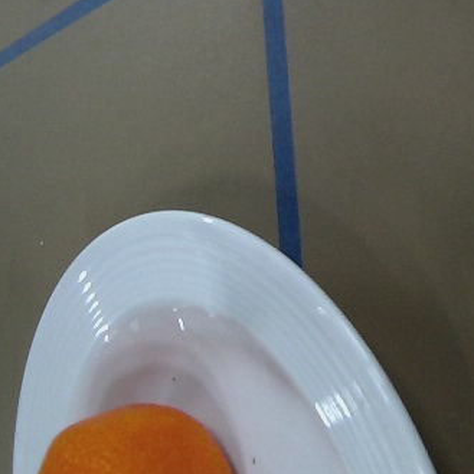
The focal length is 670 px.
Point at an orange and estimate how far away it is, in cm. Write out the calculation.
Position in the image: (137, 458)
Endpoints: (45, 458), (226, 458)
Apparent size = 226 - 45 = 181 px
Physical size ≈ 6.0 cm
Depth = focal length * physical size / apparent size = 670 * 6.0 / 181 = 22.2 cm
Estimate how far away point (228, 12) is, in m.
0.26
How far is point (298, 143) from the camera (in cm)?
23.2
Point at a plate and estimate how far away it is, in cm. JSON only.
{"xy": [179, 311], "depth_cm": 23.1}
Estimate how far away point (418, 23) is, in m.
0.20
